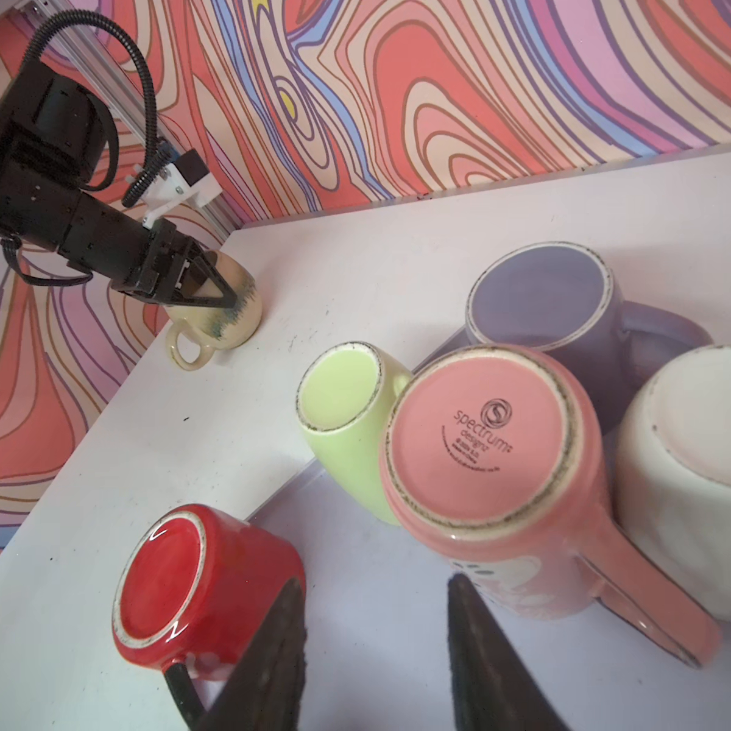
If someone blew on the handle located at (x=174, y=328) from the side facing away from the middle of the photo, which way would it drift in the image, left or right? right
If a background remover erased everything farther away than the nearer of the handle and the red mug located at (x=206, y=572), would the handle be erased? yes
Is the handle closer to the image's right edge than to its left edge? no
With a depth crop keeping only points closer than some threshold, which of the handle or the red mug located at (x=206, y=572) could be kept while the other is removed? the red mug
